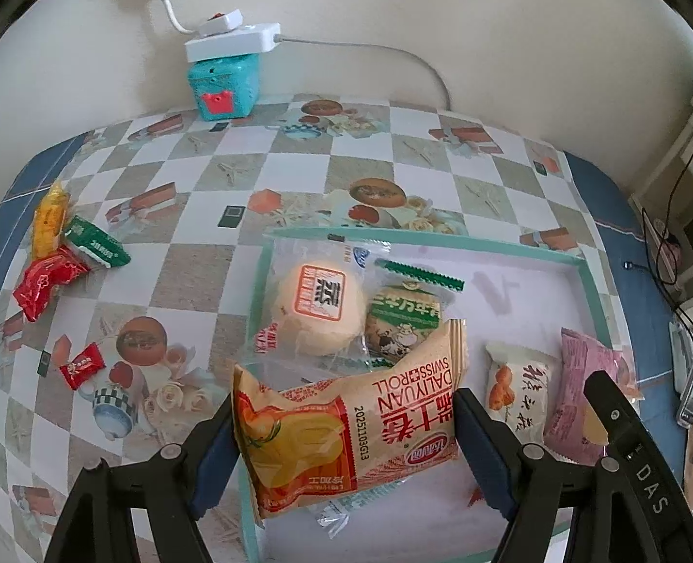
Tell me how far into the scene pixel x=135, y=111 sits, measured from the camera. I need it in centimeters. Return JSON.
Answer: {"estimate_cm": 34.7}
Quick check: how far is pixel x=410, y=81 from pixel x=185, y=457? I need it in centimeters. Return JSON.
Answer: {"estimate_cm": 45.4}
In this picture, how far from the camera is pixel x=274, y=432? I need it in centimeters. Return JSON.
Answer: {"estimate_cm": 7.7}
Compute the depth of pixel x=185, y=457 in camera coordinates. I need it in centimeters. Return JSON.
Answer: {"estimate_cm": 6.1}
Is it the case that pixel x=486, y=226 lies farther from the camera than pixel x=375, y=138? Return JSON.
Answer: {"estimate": false}
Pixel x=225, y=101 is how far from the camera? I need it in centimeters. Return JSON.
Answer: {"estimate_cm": 30.4}
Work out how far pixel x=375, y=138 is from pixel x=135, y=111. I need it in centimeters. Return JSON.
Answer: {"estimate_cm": 40.7}
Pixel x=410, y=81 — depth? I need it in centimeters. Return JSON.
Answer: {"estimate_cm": 34.3}
